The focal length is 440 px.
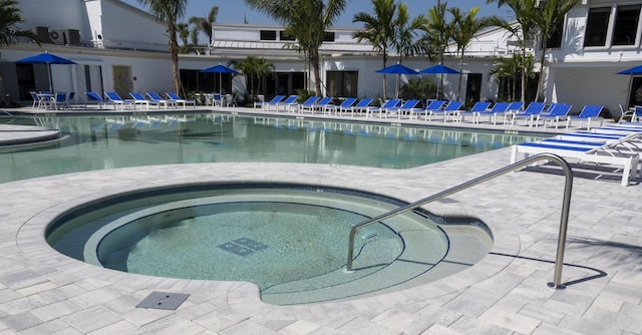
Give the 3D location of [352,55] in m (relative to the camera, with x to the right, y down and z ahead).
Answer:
(1.74, -6.15, 24.47)

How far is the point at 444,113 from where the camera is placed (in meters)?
18.3

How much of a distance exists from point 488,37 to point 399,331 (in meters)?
26.9

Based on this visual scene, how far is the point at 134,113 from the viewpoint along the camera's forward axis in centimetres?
2023

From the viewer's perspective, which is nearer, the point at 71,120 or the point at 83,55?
the point at 71,120

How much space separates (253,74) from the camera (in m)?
25.7

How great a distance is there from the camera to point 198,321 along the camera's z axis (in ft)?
9.68

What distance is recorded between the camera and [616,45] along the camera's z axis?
18719mm

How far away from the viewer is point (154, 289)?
3.45 metres

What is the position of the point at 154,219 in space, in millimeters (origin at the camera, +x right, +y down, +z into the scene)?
(-2313, 720, 6195)

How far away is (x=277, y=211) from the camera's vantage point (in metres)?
6.66

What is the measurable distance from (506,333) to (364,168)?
19.6 feet

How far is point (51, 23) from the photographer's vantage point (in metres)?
26.0

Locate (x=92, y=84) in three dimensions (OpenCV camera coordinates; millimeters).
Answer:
(-12636, -4582, 24625)

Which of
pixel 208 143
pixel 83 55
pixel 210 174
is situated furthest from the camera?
pixel 83 55

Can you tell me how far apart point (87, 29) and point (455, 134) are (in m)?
23.8

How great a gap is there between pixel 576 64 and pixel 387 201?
17.0 metres

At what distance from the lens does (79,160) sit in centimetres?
965

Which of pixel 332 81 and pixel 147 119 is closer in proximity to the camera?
pixel 147 119

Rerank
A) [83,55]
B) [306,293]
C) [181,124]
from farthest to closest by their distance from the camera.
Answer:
[83,55]
[181,124]
[306,293]

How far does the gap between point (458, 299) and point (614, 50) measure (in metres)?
20.0

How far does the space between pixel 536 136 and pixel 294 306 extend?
1390 centimetres

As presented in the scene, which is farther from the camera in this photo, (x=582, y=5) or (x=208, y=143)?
(x=582, y=5)
